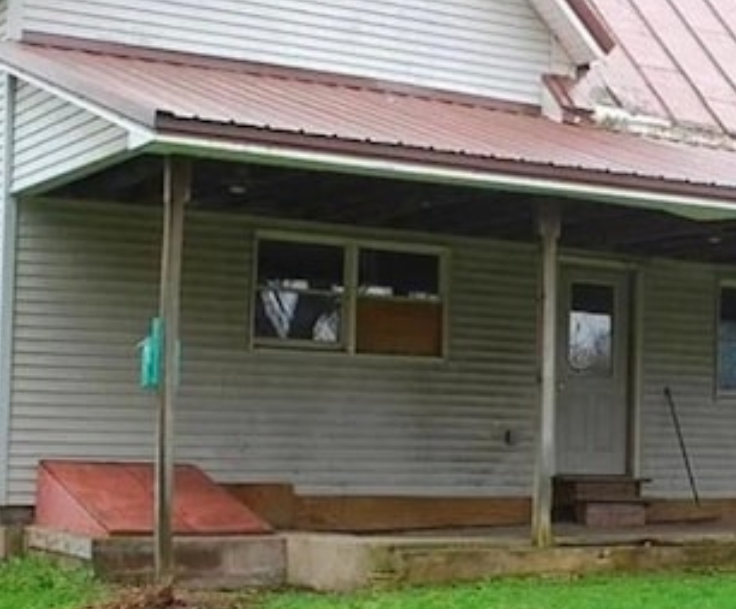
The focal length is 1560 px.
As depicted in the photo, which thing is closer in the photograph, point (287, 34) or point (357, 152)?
point (357, 152)

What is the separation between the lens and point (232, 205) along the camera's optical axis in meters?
13.4

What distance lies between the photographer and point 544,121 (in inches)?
572

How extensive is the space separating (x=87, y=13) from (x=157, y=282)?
7.49ft

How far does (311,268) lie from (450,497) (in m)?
2.52

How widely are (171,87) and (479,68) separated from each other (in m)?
4.17

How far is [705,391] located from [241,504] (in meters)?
5.78

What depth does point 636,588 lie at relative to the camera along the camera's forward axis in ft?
34.7

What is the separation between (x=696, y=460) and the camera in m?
16.0

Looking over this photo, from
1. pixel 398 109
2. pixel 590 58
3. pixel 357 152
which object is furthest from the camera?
pixel 590 58

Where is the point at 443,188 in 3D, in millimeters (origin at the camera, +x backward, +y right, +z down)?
(-12088, 585, -883)

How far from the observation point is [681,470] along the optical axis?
15881 mm

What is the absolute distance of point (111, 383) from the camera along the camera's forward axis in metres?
13.1

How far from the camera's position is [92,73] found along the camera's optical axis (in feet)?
38.3

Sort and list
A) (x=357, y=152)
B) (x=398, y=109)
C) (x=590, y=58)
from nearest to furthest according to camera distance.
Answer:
(x=357, y=152) → (x=398, y=109) → (x=590, y=58)

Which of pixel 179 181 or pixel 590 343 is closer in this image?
pixel 179 181

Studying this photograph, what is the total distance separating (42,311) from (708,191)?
540cm

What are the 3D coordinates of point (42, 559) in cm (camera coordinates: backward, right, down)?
(-1192, -246, 193)

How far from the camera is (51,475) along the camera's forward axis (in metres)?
12.4

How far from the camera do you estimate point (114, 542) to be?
10933mm

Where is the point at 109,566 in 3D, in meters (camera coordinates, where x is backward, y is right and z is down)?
(-10.90, -1.79, 1.82)

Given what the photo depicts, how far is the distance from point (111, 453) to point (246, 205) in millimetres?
2363

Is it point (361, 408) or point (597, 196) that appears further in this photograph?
point (361, 408)
